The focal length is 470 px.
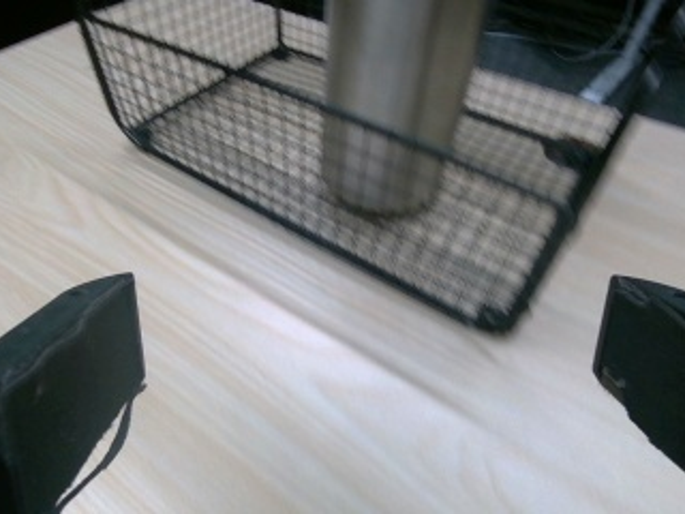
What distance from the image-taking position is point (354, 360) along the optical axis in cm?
25.4

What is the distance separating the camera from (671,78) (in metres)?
1.701

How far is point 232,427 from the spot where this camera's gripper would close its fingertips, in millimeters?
152

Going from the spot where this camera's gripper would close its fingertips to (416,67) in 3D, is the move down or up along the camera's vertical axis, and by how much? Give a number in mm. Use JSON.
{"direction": "up", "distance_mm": 111}

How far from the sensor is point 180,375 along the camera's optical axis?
24.6 cm

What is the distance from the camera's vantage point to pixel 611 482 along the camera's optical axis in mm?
216

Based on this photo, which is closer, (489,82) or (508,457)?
(508,457)

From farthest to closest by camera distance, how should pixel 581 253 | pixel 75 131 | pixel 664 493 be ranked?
pixel 75 131 → pixel 581 253 → pixel 664 493

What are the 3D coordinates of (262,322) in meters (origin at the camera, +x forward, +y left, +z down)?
(0.269, 0.047, 0.038)

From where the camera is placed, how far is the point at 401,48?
25.2cm

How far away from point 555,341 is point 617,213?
12.7 cm

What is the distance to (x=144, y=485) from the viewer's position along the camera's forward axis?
0.689 ft

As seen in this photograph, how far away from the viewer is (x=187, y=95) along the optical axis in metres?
0.418

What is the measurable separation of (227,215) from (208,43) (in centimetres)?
27.5

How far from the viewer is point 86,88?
436mm

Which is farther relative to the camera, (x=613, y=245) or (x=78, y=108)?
(x=78, y=108)

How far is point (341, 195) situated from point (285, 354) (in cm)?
12.1

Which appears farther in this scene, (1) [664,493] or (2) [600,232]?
(2) [600,232]

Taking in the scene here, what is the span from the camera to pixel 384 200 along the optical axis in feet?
1.015

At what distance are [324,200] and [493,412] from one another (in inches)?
6.96

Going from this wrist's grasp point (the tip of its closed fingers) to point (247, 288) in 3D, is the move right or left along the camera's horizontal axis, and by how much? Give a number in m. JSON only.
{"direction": "left", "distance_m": 0.063}

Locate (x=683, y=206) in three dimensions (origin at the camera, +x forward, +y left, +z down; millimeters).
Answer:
(338, -242, -36)

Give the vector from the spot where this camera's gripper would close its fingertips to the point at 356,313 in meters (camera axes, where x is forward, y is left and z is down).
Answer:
(0.161, -0.003, 0.027)

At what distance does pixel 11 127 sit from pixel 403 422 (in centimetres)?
40.9

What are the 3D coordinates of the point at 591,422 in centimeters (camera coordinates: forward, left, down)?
(23.5, -12.4, 8.2)

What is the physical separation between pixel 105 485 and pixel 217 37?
461mm

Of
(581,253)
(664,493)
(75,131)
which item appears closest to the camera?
(664,493)
